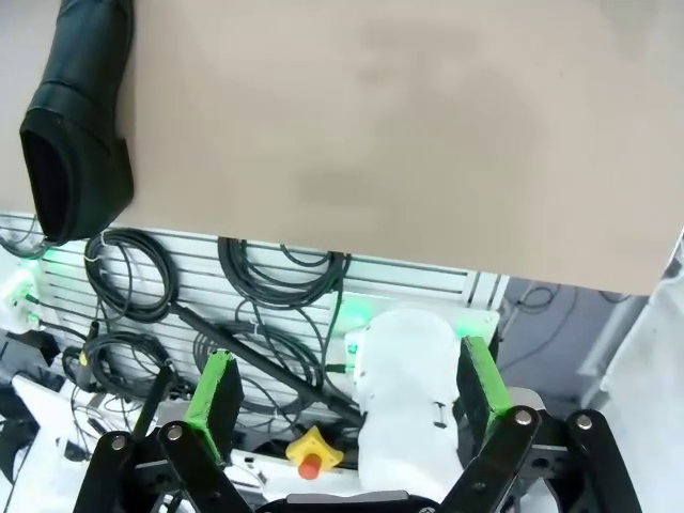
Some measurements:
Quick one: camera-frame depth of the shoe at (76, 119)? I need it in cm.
roughly 22.6cm
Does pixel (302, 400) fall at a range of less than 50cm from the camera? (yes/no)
no
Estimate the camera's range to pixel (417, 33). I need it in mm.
roughly 240mm
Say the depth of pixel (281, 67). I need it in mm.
roughly 265mm
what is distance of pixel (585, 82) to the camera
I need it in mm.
roughly 235mm
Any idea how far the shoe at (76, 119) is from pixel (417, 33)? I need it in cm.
roughly 26.0cm
